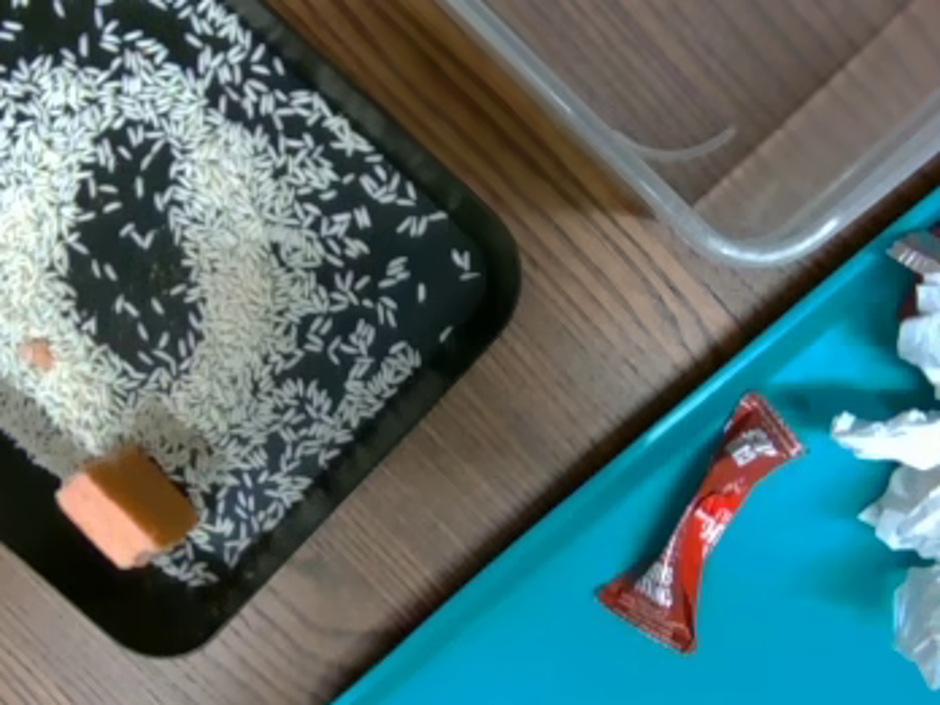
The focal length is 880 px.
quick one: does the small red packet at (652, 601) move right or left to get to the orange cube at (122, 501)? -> Left.
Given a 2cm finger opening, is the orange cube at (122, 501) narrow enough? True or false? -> False.
